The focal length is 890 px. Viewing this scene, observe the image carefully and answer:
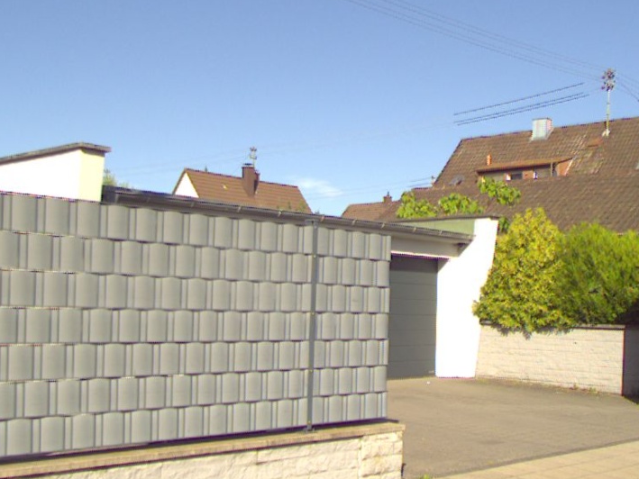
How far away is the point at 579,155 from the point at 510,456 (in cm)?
3778

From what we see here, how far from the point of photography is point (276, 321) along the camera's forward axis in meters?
6.18

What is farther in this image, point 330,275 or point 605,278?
point 605,278

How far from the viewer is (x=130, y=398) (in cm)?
534

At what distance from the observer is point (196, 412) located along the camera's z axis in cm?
568

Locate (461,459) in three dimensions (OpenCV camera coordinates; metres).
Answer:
(1.27, 1.89, 7.86)

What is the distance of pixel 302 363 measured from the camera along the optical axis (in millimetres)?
6360

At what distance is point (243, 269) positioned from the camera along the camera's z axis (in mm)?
6009

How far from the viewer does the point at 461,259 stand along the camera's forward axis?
54.0 ft

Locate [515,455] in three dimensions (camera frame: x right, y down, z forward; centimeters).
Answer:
(182, 193, 819)

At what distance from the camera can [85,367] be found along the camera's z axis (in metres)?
5.15

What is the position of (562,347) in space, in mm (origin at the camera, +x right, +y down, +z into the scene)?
(4129, 1784, 15203)

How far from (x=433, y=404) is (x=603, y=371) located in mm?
4412

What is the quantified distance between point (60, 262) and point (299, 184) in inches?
2277

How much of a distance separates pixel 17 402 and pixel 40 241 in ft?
2.86

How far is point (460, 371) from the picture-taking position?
16.3 meters

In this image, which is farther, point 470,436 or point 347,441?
point 470,436

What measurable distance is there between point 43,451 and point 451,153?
45.9m

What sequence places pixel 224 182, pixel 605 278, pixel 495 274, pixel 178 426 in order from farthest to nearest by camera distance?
pixel 224 182 → pixel 495 274 → pixel 605 278 → pixel 178 426

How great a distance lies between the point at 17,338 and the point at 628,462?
586 centimetres

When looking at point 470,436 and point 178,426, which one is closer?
point 178,426

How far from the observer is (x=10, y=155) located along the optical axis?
1074cm

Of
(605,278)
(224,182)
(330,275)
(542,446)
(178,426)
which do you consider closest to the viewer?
(178,426)
